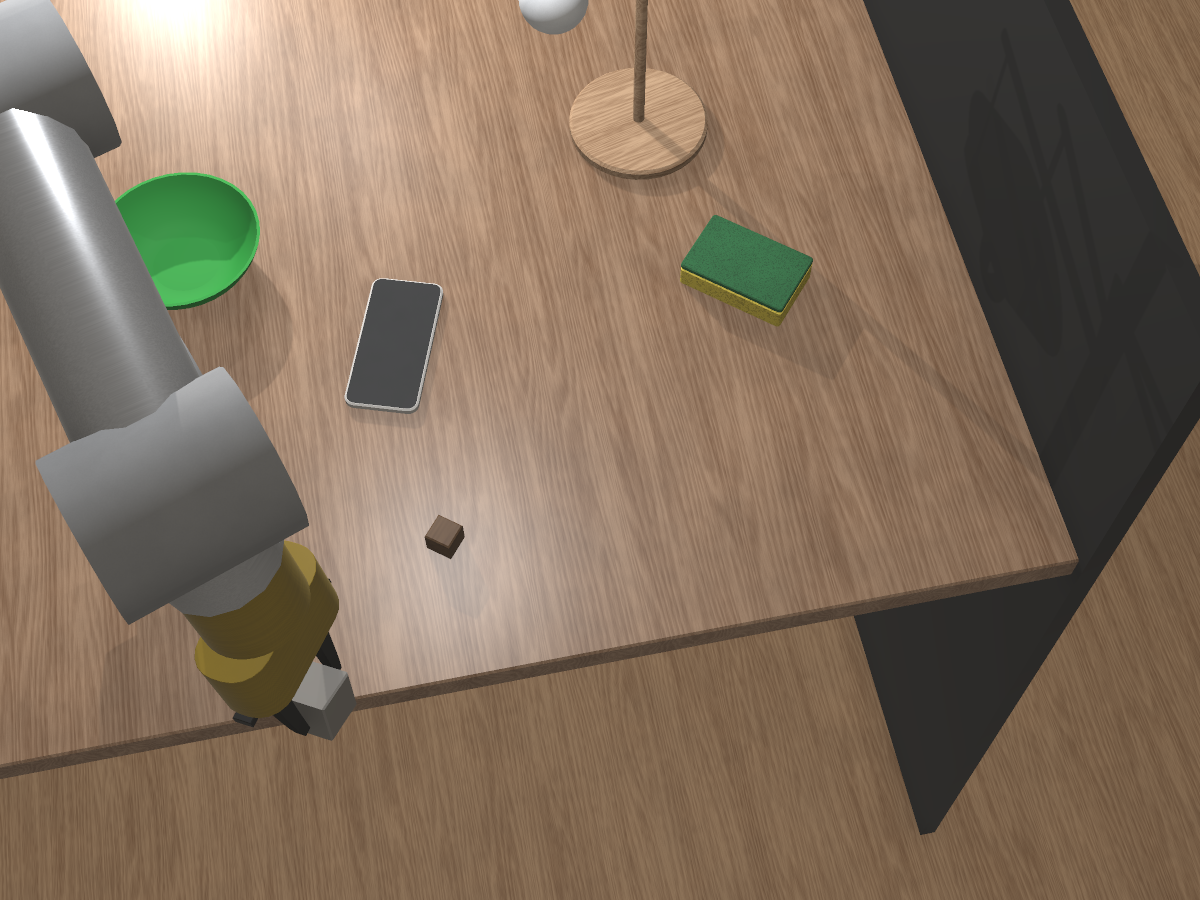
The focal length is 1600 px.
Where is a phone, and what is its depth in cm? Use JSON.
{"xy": [394, 346], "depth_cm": 151.0}
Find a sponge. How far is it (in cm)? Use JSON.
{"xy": [746, 270], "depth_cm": 152.4}
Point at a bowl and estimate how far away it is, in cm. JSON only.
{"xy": [191, 235], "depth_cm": 158.0}
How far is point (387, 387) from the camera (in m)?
1.488
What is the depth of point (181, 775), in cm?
217.6
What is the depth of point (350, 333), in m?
1.527
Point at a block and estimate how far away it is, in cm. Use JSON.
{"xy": [325, 700], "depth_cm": 107.9}
